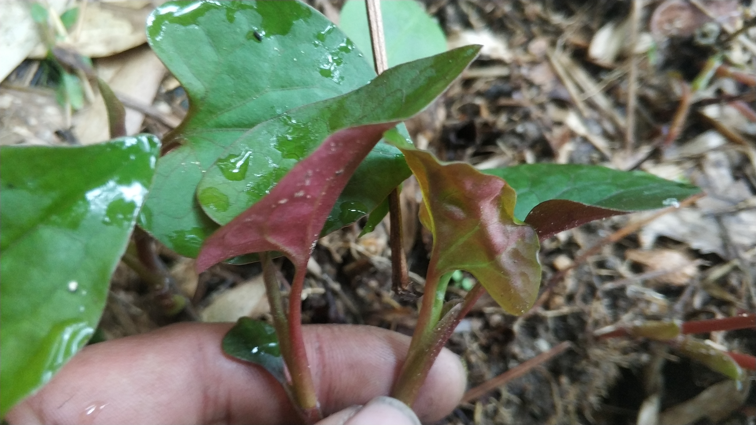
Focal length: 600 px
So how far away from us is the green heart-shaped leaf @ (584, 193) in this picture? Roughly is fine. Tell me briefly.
Looks like 12 cm.
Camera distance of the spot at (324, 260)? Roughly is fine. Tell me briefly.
Approximately 18 cm.
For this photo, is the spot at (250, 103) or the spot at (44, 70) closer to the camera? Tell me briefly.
Going with the spot at (250, 103).
